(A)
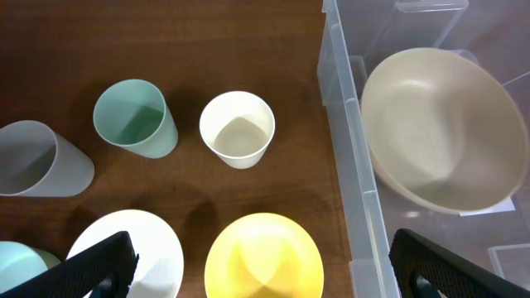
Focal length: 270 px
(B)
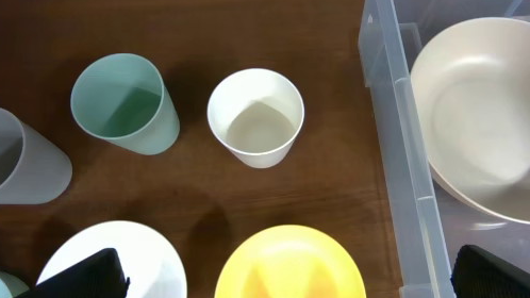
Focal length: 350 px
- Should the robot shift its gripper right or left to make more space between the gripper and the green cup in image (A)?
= right
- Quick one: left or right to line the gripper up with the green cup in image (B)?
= left
